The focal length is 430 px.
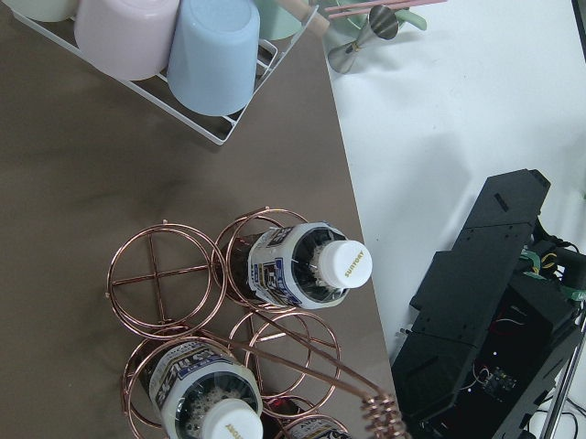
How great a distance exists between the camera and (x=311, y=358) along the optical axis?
1.571 ft

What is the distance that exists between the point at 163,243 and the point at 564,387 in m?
0.69

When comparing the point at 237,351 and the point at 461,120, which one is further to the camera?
the point at 461,120

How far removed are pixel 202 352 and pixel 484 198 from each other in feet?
1.79

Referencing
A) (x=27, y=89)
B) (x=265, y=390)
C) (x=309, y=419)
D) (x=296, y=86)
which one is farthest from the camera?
(x=296, y=86)

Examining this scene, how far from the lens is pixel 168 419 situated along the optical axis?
0.26 meters

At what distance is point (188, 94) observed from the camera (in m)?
0.35

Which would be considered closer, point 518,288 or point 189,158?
point 189,158

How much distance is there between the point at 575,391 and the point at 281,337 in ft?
2.17

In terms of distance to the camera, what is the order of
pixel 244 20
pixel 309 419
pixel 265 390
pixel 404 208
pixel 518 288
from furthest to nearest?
pixel 404 208, pixel 518 288, pixel 265 390, pixel 309 419, pixel 244 20

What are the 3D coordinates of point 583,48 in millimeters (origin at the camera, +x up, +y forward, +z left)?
(368, 893, -613)

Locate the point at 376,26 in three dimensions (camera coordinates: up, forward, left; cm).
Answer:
(25.5, 55.5, -10.9)

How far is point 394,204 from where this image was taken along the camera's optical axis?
0.67 m

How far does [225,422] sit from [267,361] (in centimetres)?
23.5

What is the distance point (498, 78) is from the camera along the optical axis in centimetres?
78.6

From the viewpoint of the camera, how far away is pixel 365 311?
50.9cm

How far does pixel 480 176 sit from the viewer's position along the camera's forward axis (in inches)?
29.33

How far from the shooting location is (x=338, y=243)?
0.887 feet

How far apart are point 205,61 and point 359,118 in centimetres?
38.0

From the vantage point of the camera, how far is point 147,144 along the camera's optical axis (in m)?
0.43

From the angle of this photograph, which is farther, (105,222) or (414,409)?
(414,409)

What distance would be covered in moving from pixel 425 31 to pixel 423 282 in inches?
16.73

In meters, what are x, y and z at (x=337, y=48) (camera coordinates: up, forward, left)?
(0.258, 0.635, -0.065)
